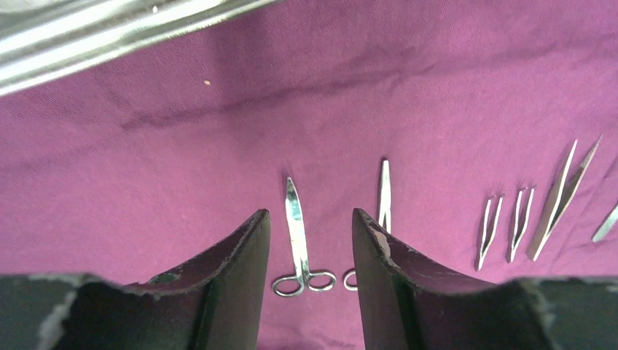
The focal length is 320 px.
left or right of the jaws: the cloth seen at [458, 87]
Right

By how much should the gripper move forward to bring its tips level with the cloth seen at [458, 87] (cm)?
About 6.6cm

